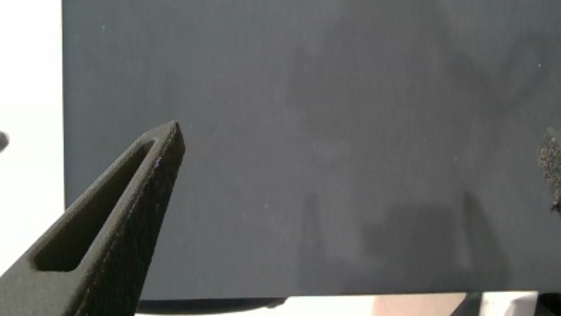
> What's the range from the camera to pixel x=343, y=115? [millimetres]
313 mm.
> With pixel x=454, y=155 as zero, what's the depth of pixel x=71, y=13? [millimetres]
82 mm.
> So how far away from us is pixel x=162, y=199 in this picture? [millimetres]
115 mm.
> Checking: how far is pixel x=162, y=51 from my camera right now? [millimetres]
351 mm.
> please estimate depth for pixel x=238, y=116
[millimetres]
333 mm.
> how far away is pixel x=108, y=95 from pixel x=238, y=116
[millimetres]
106 mm.
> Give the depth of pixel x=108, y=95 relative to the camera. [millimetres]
361 mm.
